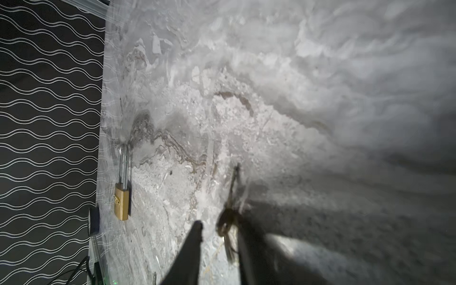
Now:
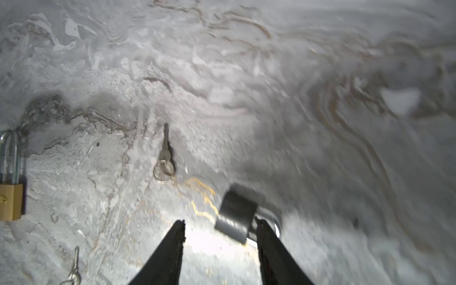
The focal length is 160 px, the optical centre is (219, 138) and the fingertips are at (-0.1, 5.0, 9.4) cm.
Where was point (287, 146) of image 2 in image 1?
out of view
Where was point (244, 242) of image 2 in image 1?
out of view
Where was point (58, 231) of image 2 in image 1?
[145, 246]
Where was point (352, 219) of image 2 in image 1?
out of view
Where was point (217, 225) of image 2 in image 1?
out of view
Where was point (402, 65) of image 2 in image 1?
out of view
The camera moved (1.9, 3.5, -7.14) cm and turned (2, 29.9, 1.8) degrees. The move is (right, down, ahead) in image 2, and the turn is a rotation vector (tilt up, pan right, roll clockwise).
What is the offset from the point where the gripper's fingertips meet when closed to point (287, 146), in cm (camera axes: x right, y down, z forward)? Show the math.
Same point in image 1: out of view, so can't triangulate
Estimated depth: about 13.0 cm
Right of the camera = (x - centre x) * depth / focal length = (287 - 219) * 13.0 / 160 = 5.5 cm
Down from the camera = (y - centre y) * depth / focal length = (146 - 138) * 13.0 / 160 = 0.7 cm
Offset = (right, down, depth) - fingertips = (5.5, 0.7, 13.0) - (-0.1, 5.0, 9.4) = (5.6, -4.3, 3.6) cm
Would the fingertips close on that exact spot? no
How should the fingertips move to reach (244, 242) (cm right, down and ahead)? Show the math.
Same point in image 1: out of view, so can't triangulate
Estimated depth: about 12.7 cm
Right of the camera: about 2.0 cm
Down from the camera: about 7.8 cm
Offset = (right, down, depth) - fingertips = (2.0, 7.8, 12.7) - (-0.1, 5.0, 9.4) = (2.1, 2.8, 3.3) cm
Would the fingertips close on that exact spot? no
